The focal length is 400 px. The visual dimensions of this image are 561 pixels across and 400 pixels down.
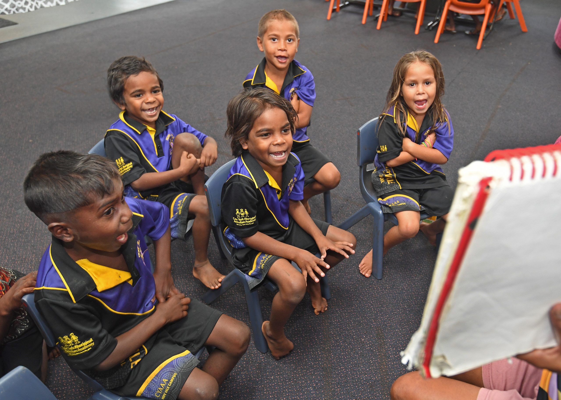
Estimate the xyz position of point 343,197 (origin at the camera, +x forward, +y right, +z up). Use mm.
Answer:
(2234, 351, 14)

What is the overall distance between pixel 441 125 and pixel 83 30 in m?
4.68

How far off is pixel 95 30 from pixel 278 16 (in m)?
3.75

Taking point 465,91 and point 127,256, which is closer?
point 127,256

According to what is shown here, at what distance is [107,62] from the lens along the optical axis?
13.0 ft

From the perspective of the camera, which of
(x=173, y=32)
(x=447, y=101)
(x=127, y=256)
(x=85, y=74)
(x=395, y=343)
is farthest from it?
(x=173, y=32)

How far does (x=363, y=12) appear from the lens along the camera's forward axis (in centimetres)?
518

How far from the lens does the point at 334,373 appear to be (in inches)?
56.0

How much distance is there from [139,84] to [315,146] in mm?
1323

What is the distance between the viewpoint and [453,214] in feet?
1.36

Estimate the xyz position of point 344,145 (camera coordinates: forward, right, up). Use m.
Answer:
(2.67, 0.43, 0.37)

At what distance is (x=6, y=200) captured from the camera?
2223 millimetres

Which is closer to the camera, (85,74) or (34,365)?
(34,365)

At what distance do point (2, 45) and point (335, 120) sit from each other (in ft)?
12.8

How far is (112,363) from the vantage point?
3.40 ft

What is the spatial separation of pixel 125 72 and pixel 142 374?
1.18 m

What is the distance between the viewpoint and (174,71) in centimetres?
375

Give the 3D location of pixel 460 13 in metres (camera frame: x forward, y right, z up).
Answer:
(5.02, 2.27, 2.35)

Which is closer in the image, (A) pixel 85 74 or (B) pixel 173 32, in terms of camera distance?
(A) pixel 85 74

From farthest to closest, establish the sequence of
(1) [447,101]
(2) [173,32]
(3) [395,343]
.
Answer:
(2) [173,32] > (1) [447,101] > (3) [395,343]

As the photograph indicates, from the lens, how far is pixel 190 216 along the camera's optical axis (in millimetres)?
1644

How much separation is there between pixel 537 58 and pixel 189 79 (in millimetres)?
3343

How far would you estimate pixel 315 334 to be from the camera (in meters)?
1.56
